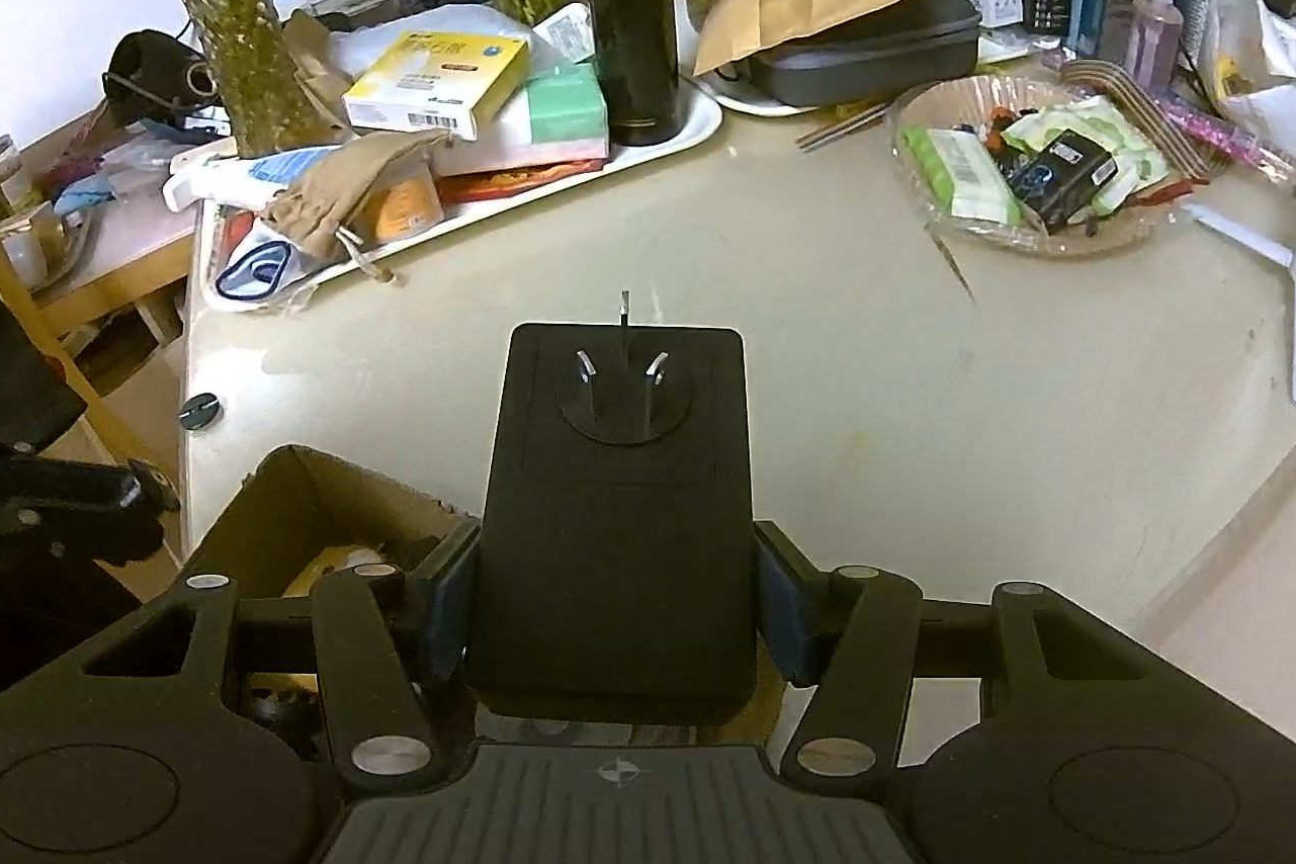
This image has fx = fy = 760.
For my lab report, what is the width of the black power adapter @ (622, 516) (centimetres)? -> 4.7
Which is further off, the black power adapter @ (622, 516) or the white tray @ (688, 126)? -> white tray
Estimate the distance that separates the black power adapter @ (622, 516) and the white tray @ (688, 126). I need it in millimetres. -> 515
